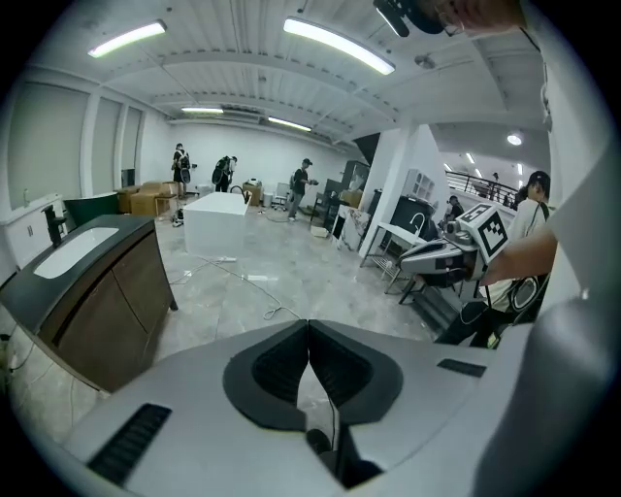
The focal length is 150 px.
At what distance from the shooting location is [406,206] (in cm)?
220.7

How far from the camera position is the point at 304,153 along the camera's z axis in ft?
15.035

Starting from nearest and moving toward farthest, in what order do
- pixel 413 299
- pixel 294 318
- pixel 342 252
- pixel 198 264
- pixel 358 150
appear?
pixel 294 318
pixel 198 264
pixel 413 299
pixel 342 252
pixel 358 150

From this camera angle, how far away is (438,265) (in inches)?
7.08

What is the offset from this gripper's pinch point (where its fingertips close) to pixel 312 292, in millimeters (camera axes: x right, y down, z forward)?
(61, 409, 1433)

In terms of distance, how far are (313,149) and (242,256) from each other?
4.700 metres

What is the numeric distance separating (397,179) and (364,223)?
1.005 metres

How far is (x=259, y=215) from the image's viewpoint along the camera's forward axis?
142.52 inches

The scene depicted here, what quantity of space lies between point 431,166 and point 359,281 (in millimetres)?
4096

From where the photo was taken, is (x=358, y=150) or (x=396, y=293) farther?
(x=358, y=150)

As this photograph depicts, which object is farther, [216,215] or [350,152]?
[350,152]

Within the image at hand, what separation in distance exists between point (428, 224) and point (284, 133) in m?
4.724

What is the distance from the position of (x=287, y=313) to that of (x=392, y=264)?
1.706 meters

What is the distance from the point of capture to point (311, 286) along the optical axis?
162.9 centimetres

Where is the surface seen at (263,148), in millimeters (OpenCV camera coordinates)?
(-1426, -3385, 4196)

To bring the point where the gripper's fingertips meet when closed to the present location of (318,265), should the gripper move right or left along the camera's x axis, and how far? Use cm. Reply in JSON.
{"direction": "right", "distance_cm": 16.8}

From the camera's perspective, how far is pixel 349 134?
3.414 metres

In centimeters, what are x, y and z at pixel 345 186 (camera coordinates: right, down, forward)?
(115.9, -185.8, 404.2)

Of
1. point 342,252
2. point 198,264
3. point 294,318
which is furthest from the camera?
point 342,252

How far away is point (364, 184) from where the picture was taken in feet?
12.890

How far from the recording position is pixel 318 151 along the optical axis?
4.664 meters

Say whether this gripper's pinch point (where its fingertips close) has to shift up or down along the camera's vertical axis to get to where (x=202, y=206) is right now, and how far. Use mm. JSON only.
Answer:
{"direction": "up", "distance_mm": 584}

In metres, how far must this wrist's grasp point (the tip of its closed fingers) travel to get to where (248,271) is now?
1.640

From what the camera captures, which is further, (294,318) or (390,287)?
(390,287)

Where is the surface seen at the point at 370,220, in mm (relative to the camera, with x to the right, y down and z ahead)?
(1304, -596, 2835)

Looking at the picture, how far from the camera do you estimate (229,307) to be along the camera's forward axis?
3.618 ft

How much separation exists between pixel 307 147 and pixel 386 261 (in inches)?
181.88
